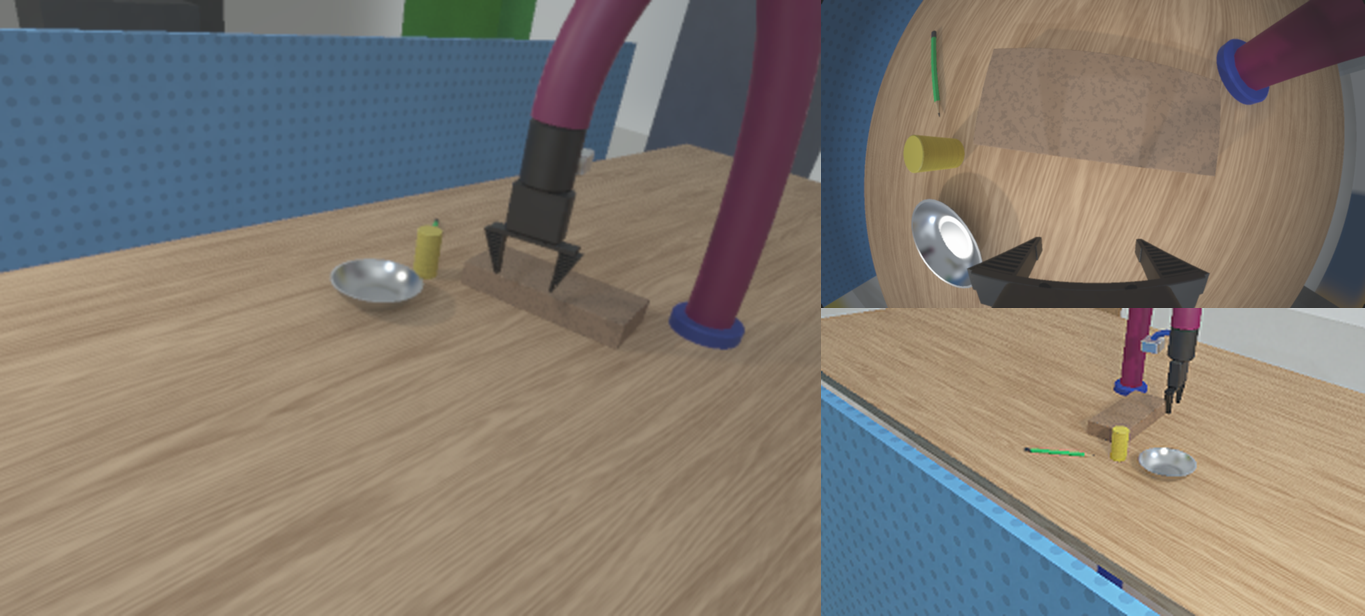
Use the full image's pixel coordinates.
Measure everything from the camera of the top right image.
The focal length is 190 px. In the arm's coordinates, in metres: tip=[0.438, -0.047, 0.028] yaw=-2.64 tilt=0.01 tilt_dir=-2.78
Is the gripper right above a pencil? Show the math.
Pencil: at (934, 71)
Where the gripper would land: (1089, 215)
Offset right in the image ≈ -0.207 m
Offset up in the image ≈ 0.165 m
Image right, in the arm's axes = (cos(yaw), sin(yaw)) = (cos(-2.64), sin(-2.64)) = (-0.877, -0.481)
Image up, in the arm's axes = (-sin(yaw), cos(yaw)) = (0.481, -0.877)
Move = offset right × image right + offset up × image up = -0.207 × (-0.877, -0.481) + 0.165 × (0.481, -0.877) = (0.261, -0.045) m
Goal = tip + move = (0.438, -0.047) + (0.261, -0.045) = (0.699, -0.092) m
Length of the move = √(0.261² + (-0.045)²) = 0.265 m
Lined up (within 0.02 m)? 0.265 ≥ 0.02, so no
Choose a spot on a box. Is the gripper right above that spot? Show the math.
Box: at (1099, 109)
Where the gripper would land: (1089, 215)
Offset right in the image ≈ 0.007 m
Offset up in the image ≈ 0.099 m
Image right, in the arm's axes = (cos(yaw), sin(yaw)) = (cos(-2.64), sin(-2.64)) = (-0.877, -0.481)
Image up, in the arm's axes = (-sin(yaw), cos(yaw)) = (0.481, -0.877)
Move = offset right × image right + offset up × image up = 0.007 × (-0.877, -0.481) + 0.099 × (0.481, -0.877) = (0.041, -0.090) m
Goal = tip + move = (0.438, -0.047) + (0.041, -0.090) = (0.479, -0.137) m
Length of the move = √(0.041² + (-0.090)²) = 0.099 m
Lined up (within 0.02 m)? 0.099 ≥ 0.02, so no
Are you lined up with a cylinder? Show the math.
Cylinder: at (932, 154)
Where the gripper would land: (1089, 215)
Offset right in the image ≈ -0.142 m
Offset up in the image ≈ 0.059 m
Image right, in the arm's axes = (cos(yaw), sin(yaw)) = (cos(-2.64), sin(-2.64)) = (-0.877, -0.481)
Image up, in the arm's axes = (-sin(yaw), cos(yaw)) = (0.481, -0.877)
Move = offset right × image right + offset up × image up = -0.142 × (-0.877, -0.481) + 0.059 × (0.481, -0.877) = (0.153, 0.017) m
Goal = tip + move = (0.438, -0.047) + (0.153, 0.017) = (0.591, -0.030) m
Length of the move = √(0.153² + 0.017²) = 0.154 m
Lined up (within 0.02 m)? 0.154 ≥ 0.02, so no
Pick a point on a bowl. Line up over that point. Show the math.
Bowl: at (945, 242)
Where the gripper would land: (1089, 215)
Offset right in the image ≈ -0.188 m
Offset up in the image ≈ -0.059 m
Image right, in the arm's axes = (cos(yaw), sin(yaw)) = (cos(-2.64), sin(-2.64)) = (-0.877, -0.481)
Image up, in the arm's axes = (-sin(yaw), cos(yaw)) = (0.481, -0.877)
Move = offset right × image right + offset up × image up = -0.188 × (-0.877, -0.481) + (-0.059) × (0.481, -0.877) = (0.136, 0.142) m
Goal = tip + move = (0.438, -0.047) + (0.136, 0.142) = (0.574, 0.095) m
Length of the move = √(0.136² + 0.142²) = 0.197 m
Lined up already (within 0.02 m)? 0.197 ≥ 0.02, so no
